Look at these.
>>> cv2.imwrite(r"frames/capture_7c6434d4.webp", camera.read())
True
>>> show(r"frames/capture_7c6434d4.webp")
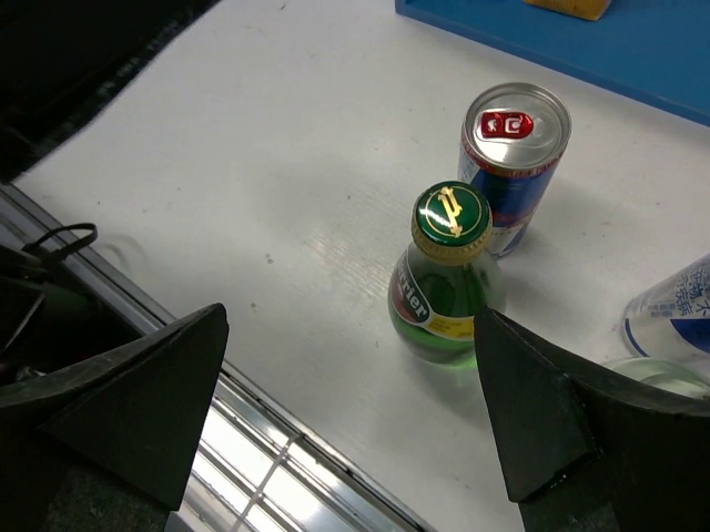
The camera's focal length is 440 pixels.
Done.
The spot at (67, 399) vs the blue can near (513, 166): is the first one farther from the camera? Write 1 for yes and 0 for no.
0
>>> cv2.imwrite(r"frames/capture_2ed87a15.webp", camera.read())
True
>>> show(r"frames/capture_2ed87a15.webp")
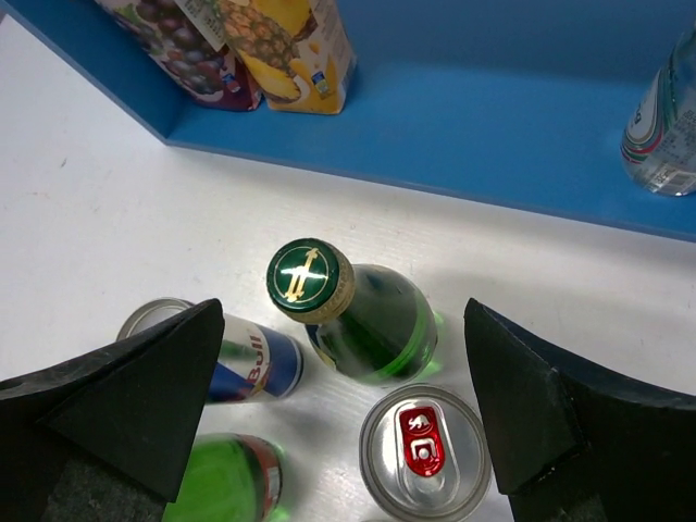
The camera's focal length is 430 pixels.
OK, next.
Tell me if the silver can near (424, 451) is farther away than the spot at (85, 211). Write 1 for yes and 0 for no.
0
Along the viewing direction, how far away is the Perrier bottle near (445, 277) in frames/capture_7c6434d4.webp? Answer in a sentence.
The camera depth at the Perrier bottle near (445, 277) in frames/capture_7c6434d4.webp is 7in.
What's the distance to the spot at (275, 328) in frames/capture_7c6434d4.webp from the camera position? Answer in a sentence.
From where the picture was taken, the spot at (275, 328) in frames/capture_7c6434d4.webp is about 13in away.
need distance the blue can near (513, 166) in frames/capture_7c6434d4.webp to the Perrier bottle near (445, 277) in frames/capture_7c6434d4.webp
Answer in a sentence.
The distance from the blue can near (513, 166) in frames/capture_7c6434d4.webp to the Perrier bottle near (445, 277) in frames/capture_7c6434d4.webp is 3in.
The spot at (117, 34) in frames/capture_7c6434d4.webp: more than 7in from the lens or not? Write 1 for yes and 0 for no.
0
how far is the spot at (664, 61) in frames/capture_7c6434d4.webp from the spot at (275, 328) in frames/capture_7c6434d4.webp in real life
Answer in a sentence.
Going straight from the spot at (275, 328) in frames/capture_7c6434d4.webp to the spot at (664, 61) in frames/capture_7c6434d4.webp covers 15in.
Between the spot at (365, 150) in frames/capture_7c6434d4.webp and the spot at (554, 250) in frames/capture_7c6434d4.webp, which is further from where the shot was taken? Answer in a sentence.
Seen from the camera, of the spot at (554, 250) in frames/capture_7c6434d4.webp and the spot at (365, 150) in frames/capture_7c6434d4.webp the further one is the spot at (365, 150) in frames/capture_7c6434d4.webp.
